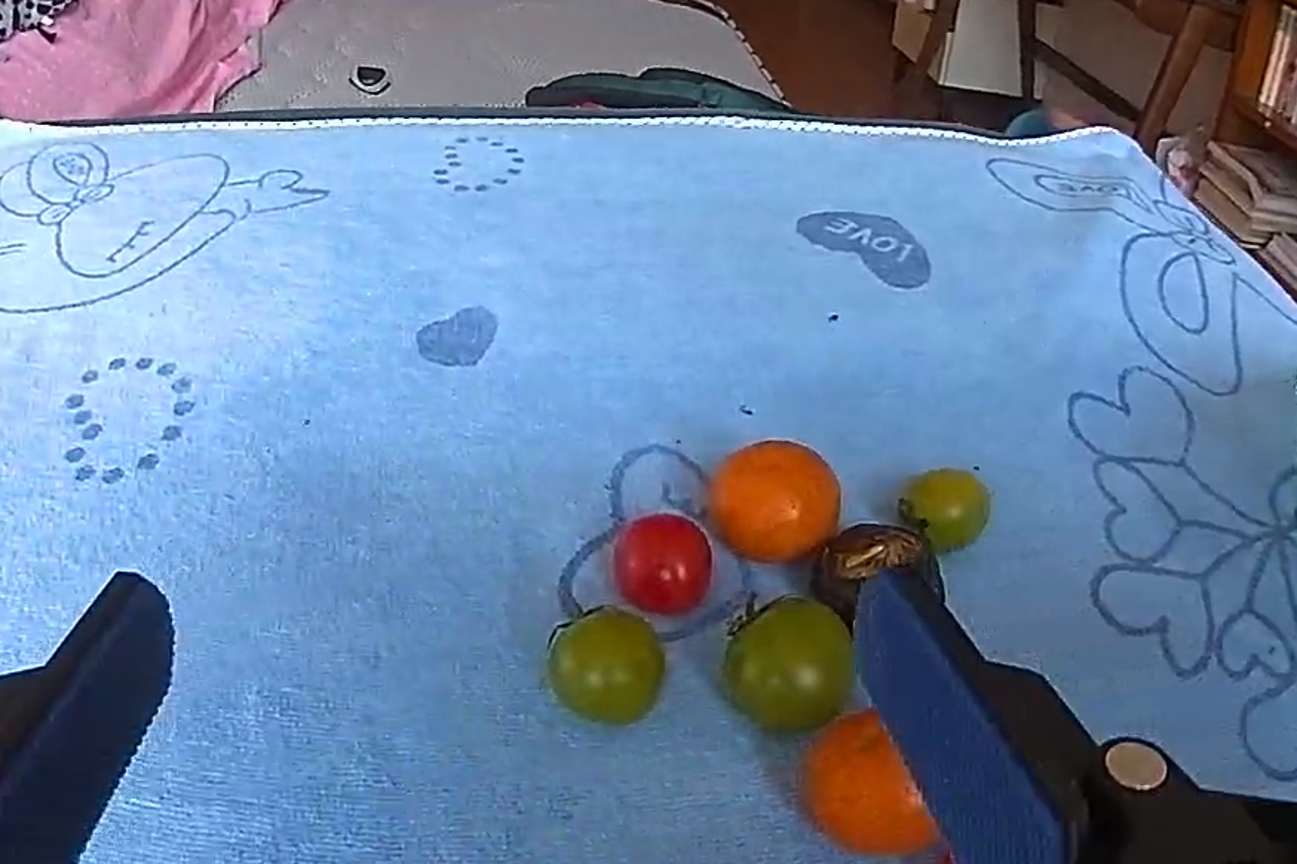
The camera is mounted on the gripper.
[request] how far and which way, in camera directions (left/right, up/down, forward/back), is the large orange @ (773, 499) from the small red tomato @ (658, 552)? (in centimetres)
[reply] right 3.6, then up 1.2, then forward 1.1
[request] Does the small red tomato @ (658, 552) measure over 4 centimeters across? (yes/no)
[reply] no
